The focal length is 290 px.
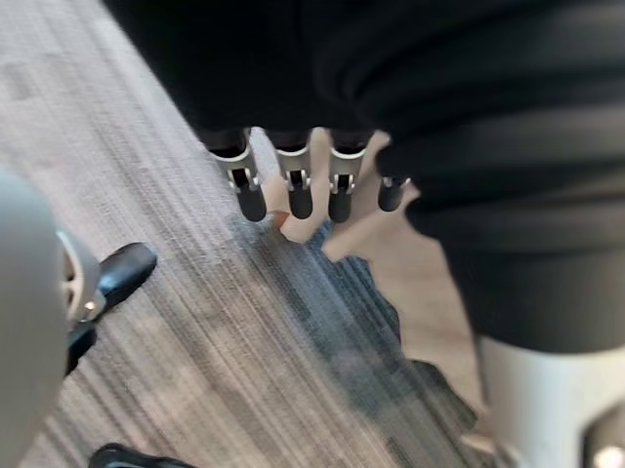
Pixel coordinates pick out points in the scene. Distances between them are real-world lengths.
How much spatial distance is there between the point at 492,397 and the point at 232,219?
573 millimetres

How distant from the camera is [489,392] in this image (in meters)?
0.072

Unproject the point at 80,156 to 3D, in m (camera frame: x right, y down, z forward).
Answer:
(-0.415, -0.150, 0.512)

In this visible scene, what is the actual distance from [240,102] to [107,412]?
605 millimetres

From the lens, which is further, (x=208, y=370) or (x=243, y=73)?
(x=208, y=370)

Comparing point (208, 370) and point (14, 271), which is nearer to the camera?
point (14, 271)

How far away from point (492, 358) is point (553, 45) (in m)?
0.062

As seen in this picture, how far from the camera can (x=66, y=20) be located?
1.763 feet

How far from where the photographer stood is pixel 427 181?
0.203 ft

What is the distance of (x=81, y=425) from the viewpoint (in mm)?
464

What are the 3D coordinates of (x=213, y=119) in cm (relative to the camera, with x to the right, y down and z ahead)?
(-3.0, -3.5, 8.3)

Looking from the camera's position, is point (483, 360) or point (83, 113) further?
point (83, 113)

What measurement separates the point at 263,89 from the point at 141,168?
22.88 inches

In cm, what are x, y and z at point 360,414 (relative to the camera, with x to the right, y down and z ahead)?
(8.4, 35.4, 60.6)

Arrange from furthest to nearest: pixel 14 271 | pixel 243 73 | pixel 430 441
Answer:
pixel 430 441, pixel 14 271, pixel 243 73

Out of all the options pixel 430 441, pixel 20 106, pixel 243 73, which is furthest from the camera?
pixel 430 441

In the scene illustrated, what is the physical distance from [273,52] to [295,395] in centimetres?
61.3

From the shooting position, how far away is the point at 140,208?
1.765ft

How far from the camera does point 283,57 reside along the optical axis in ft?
0.204

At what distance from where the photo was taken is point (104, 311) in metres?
0.494

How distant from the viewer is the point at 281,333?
1.924ft

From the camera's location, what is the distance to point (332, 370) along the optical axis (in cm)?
60.4
